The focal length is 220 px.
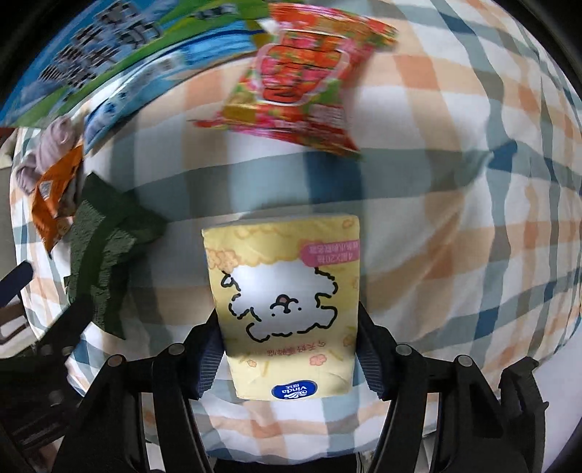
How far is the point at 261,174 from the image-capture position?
0.431 ft

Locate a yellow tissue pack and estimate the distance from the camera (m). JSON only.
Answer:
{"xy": [283, 291], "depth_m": 0.089}

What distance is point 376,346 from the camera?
0.077 metres

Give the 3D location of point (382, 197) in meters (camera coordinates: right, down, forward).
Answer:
(0.058, -0.030, 0.128)

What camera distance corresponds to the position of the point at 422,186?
0.407 ft

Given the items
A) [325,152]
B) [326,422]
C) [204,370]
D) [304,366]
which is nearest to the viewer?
[204,370]

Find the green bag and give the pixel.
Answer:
[105,247]

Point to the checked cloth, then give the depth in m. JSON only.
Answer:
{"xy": [455, 182], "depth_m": 0.121}

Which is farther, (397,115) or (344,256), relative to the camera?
(397,115)

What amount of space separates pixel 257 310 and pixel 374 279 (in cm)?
8.1

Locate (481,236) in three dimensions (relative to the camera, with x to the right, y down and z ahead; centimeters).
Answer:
(14.8, -0.8, 12.5)

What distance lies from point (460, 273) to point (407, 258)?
0.054m

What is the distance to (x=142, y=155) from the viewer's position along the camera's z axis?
133mm

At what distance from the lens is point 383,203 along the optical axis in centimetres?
12.8

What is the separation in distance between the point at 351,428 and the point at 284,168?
0.239 metres

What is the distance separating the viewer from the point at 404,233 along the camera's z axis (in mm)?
130

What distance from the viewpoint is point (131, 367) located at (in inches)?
2.54

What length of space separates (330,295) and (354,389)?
12.0cm

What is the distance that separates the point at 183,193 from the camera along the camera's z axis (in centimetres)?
13.4

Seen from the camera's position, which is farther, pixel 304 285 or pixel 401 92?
pixel 401 92
